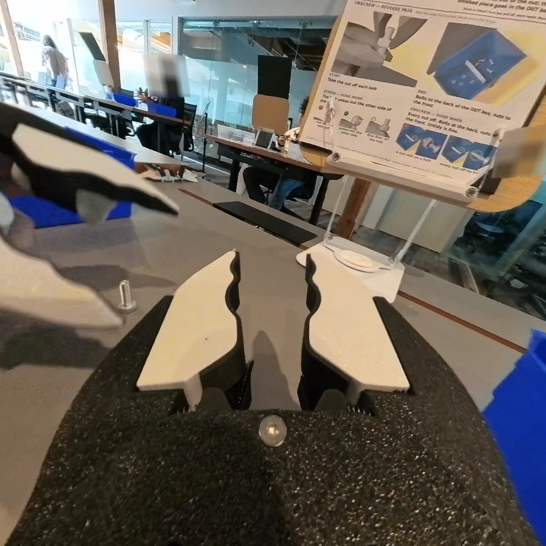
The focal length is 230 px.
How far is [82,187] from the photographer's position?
148 millimetres

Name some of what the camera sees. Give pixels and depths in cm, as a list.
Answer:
- blue bin (520,428): 12.9 cm

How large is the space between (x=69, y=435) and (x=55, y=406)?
0.431 ft

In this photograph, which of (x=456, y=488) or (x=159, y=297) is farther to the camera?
(x=159, y=297)

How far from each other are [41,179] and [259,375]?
0.641ft

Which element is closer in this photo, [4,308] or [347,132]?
[4,308]

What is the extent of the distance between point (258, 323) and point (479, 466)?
0.20 m

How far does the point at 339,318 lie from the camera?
0.08m

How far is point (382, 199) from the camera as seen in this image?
11.049 feet

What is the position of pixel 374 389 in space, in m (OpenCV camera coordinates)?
(0.027, 0.031, 0.060)

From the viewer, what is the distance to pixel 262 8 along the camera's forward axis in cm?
348.9

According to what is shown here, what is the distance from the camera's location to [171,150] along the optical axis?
3.23m

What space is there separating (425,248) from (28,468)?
156.34 inches

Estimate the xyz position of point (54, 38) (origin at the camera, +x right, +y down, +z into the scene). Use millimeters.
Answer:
(-4128, -4423, 4321)

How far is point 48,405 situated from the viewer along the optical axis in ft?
0.46

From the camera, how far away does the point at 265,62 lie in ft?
5.43

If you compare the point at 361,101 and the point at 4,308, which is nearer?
the point at 4,308

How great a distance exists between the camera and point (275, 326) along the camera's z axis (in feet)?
0.80
